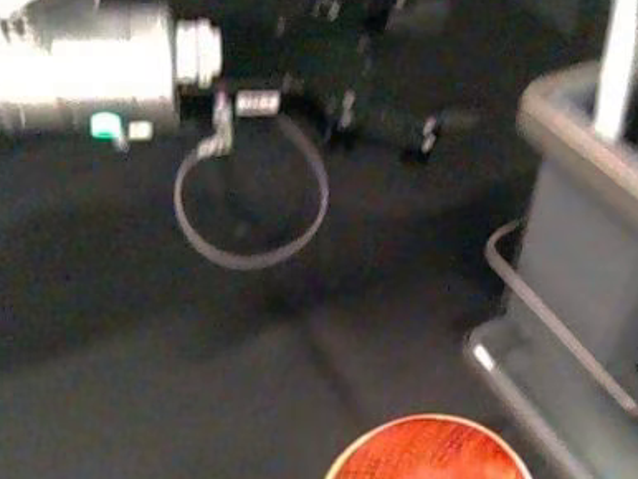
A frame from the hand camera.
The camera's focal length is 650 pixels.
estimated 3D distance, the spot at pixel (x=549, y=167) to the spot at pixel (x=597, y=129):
22 mm
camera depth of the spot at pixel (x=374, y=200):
438 mm
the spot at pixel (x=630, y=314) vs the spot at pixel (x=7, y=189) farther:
the spot at pixel (x=7, y=189)
